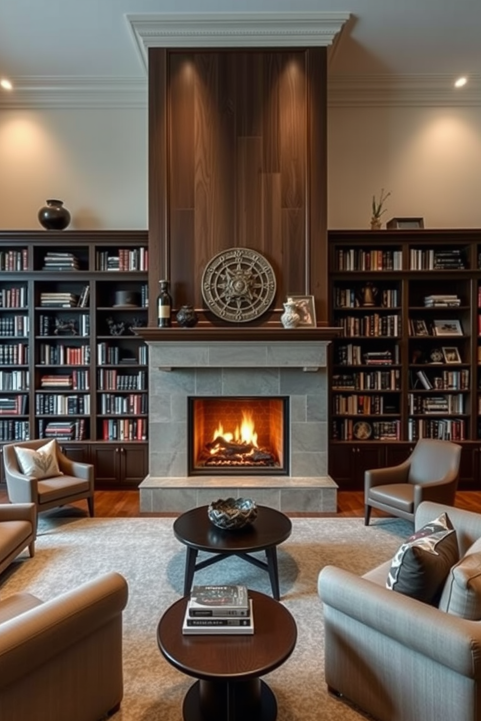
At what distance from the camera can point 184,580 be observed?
2.69 metres

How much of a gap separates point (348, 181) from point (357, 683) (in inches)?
192

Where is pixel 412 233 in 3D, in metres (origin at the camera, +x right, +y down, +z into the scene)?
(1.91, -1.41, 4.62)

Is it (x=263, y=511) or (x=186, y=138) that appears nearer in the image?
(x=263, y=511)

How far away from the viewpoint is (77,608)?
156cm

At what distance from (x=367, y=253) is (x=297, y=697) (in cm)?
417

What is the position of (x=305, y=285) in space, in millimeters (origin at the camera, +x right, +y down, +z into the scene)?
(654, -756, 4175)

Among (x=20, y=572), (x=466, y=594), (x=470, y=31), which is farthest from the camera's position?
(x=470, y=31)

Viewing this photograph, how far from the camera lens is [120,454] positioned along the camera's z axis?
468cm

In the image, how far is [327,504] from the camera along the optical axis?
13.2 ft

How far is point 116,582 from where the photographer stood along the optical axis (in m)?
1.73

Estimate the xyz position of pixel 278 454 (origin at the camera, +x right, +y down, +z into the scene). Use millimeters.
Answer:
(411, 1008, 4448)

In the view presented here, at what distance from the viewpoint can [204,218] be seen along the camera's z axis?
4.16m

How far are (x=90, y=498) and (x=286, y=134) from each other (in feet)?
13.3

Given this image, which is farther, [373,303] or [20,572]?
[373,303]

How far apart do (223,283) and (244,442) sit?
1.77 metres

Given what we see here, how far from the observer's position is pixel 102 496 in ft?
14.9

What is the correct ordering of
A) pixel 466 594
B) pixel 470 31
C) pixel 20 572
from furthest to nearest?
1. pixel 470 31
2. pixel 20 572
3. pixel 466 594

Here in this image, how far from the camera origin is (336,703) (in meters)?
1.86

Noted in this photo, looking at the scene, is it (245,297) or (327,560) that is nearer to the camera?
(327,560)

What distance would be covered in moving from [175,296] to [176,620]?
3.03m

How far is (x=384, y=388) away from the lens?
189 inches

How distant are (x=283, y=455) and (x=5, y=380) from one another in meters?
3.28
